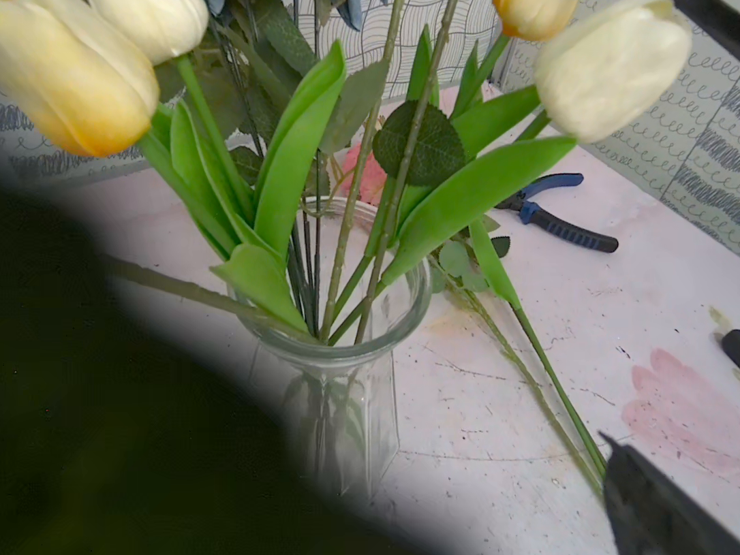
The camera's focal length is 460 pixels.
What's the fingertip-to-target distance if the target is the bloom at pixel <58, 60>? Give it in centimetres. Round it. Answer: 11 centimetres
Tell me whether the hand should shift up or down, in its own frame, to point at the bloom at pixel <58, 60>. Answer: up
